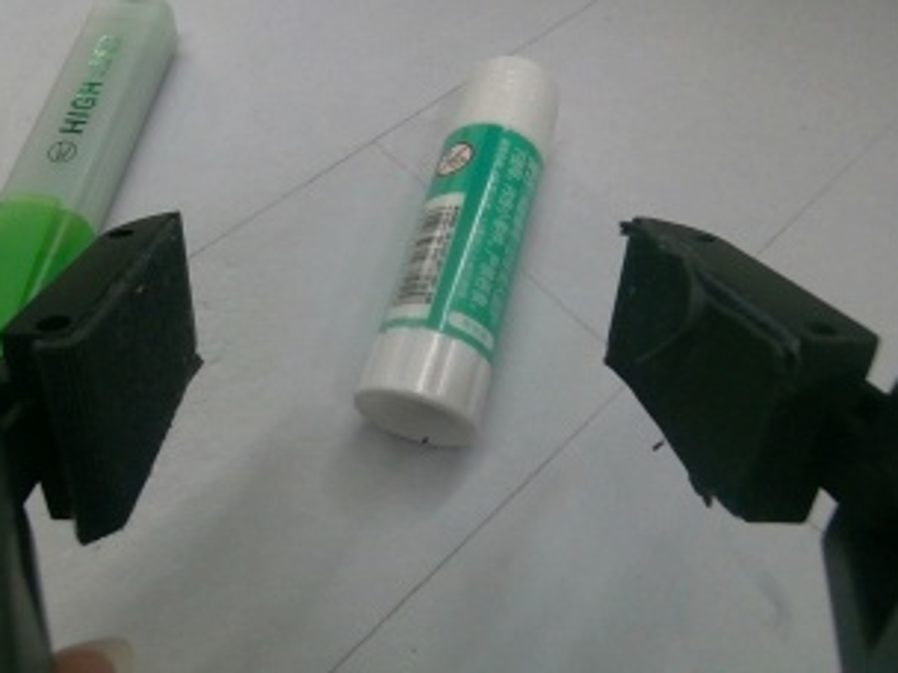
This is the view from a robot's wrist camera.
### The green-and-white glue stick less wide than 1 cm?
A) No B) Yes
A

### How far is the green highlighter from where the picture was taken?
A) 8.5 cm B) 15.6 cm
B

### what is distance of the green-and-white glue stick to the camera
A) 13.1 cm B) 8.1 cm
A

